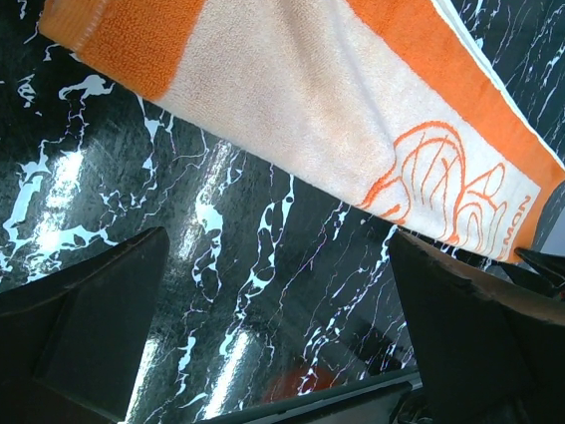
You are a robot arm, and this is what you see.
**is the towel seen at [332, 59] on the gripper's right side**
yes

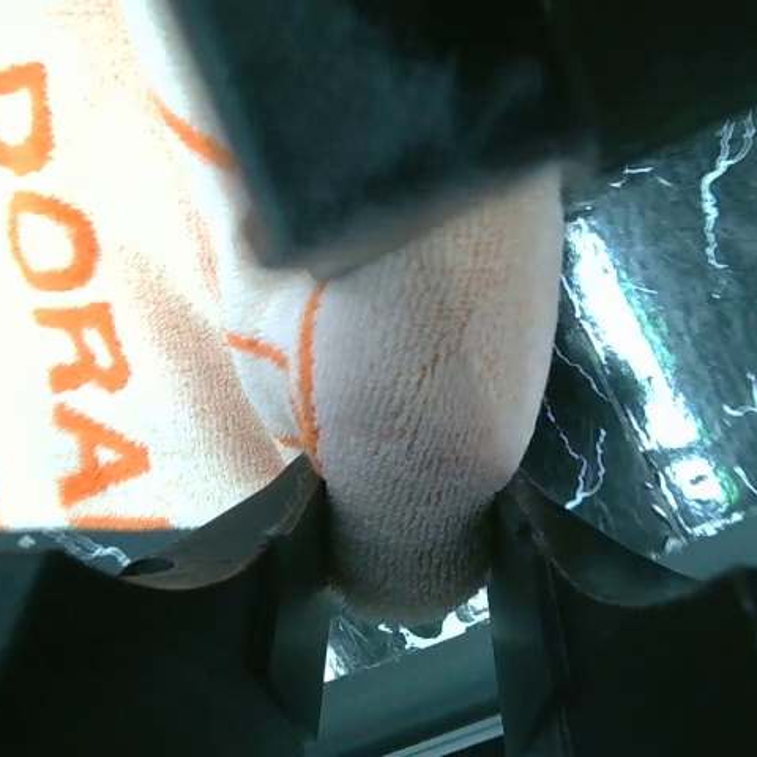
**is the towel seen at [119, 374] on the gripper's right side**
no

